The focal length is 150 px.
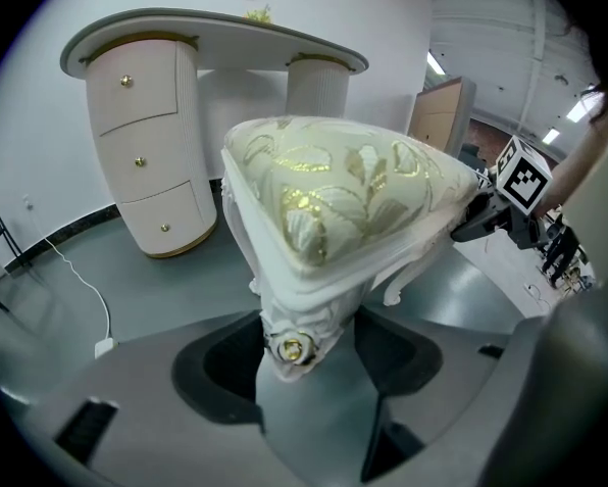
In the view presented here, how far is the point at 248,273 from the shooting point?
1.663ft

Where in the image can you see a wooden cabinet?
(440, 113)

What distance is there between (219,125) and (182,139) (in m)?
0.50

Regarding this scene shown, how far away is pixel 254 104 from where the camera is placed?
72.7 cm

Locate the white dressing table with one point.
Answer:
(216, 32)

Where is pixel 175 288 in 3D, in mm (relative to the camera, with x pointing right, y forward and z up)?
(-432, 428, -155)

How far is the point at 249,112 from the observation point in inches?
29.51

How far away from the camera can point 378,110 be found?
3.528 ft

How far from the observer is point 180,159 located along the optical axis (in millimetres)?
413

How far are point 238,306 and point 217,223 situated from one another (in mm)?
450

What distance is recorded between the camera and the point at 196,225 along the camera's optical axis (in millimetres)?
590

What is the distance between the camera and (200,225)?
60.4 centimetres

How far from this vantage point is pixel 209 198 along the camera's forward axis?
2.116 feet

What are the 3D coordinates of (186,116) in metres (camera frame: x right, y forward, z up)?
(-0.409, 0.357, 0.428)

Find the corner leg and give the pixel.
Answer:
[298, 334]
